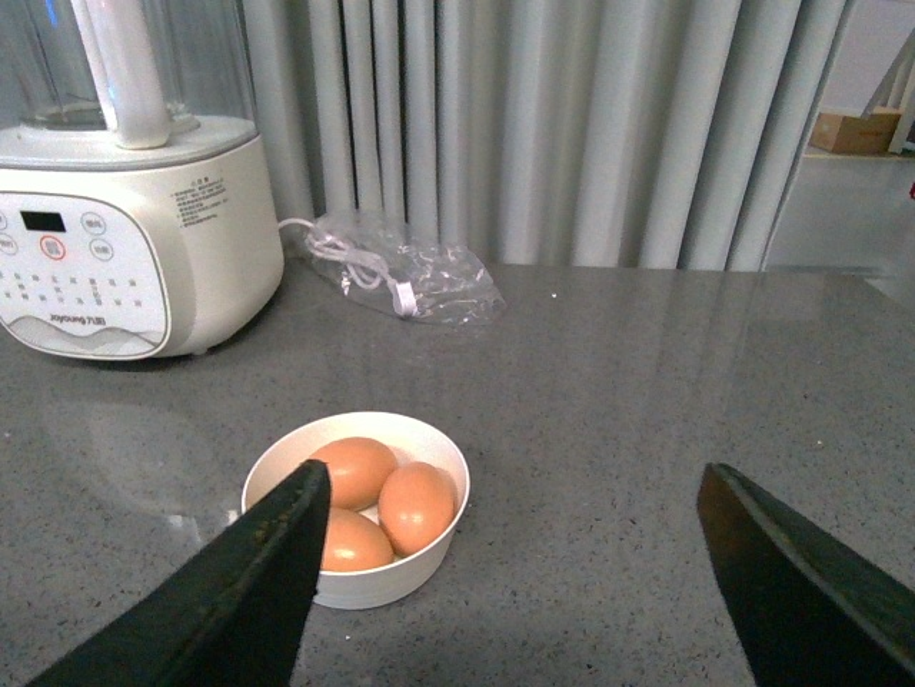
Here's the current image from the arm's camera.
Does the egg seen at (360, 461) appear on the left or right relative to the tool tip?
[A] right [B] left

B

Does the round white bowl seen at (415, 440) appear on the left or right relative to the tool tip?
[A] right [B] left

B

What's the along-axis gap between the gripper tips and the egg seen at (360, 461)?
[A] 175 millimetres [B] 83 millimetres [C] 368 millimetres

A

